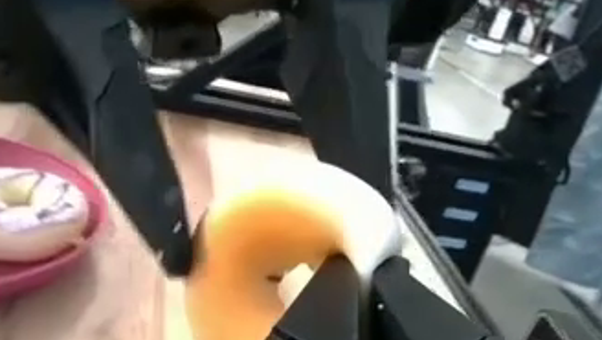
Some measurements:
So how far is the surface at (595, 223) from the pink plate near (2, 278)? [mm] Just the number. 2526
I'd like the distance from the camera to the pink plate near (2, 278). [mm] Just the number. 310
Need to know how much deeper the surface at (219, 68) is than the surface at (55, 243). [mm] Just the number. 351
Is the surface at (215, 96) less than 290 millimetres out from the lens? no
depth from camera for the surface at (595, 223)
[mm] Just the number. 2420
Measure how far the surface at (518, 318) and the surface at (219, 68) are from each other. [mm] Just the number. 1844
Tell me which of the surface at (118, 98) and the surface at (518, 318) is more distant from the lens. surface at (518, 318)
